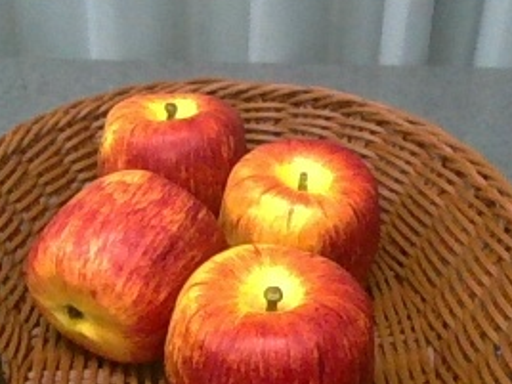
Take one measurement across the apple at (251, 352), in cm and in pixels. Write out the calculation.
Real size ≈ 6.7 cm
Opposite edges: (165, 342), (373, 368)
Size in the image = √((373 − 165)² + (368 − 342)²) = 210 px
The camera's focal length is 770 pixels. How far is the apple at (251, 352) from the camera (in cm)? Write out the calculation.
Depth = focal length × real size / size in the image = 770 × 6.7 / 210 = 24.6 cm
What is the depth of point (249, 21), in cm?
63.9
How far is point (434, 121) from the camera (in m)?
0.547
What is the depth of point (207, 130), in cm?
33.1
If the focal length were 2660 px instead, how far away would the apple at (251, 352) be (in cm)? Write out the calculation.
Depth = focal length × real size / size in the image = 2660 × 6.7 / 210 = 84.9 cm
